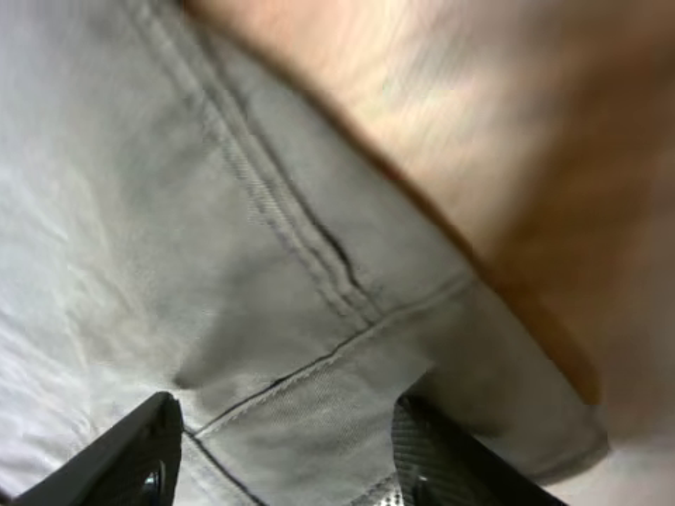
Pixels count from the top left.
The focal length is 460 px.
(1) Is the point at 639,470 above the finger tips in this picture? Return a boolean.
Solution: False.
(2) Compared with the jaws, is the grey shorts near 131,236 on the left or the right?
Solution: Left.
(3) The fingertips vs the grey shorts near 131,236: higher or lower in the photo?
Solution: Lower.
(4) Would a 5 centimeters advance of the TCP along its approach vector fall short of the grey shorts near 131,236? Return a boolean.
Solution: False
